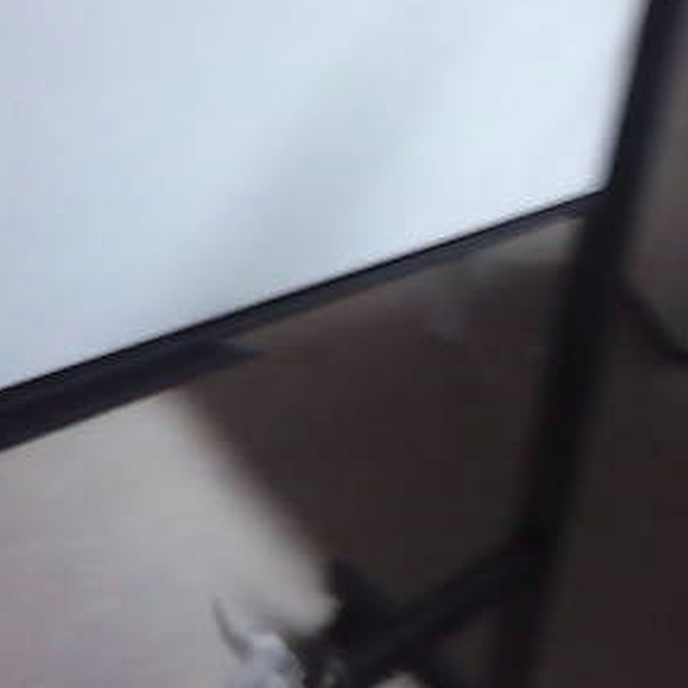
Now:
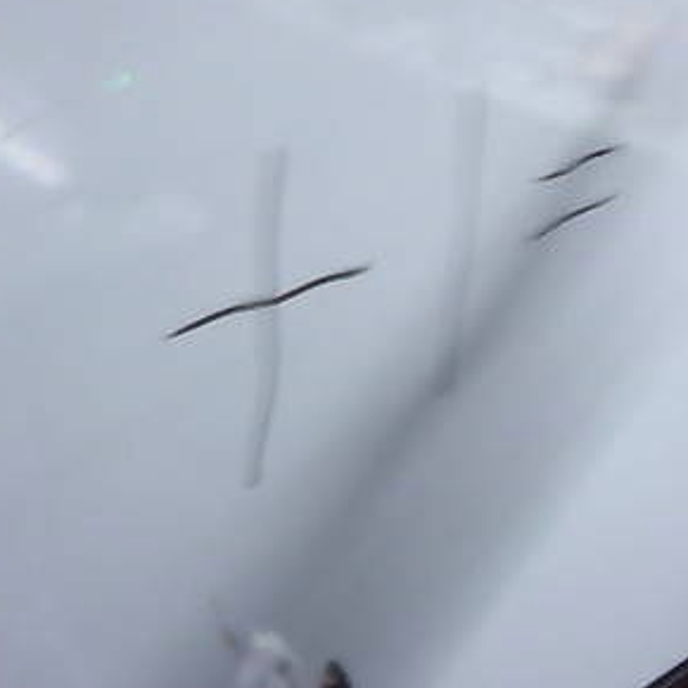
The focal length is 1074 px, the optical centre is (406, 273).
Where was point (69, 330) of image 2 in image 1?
out of view
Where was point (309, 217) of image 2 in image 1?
out of view
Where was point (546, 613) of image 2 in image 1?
[451, 91]
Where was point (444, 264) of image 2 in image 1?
out of view
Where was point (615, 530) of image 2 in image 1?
[506, 31]
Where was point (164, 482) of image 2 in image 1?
out of view
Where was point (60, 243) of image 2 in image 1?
out of view
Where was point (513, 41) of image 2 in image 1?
out of view
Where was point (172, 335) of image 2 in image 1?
out of view
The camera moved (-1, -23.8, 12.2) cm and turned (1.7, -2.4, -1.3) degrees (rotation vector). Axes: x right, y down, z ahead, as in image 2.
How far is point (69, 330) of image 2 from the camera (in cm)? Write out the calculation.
Match in image 1: out of view, so can't triangulate
Estimated depth ≈ 26.1 cm
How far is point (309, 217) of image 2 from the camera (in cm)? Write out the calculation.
Match in image 1: out of view, so can't triangulate
Estimated depth ≈ 29.6 cm
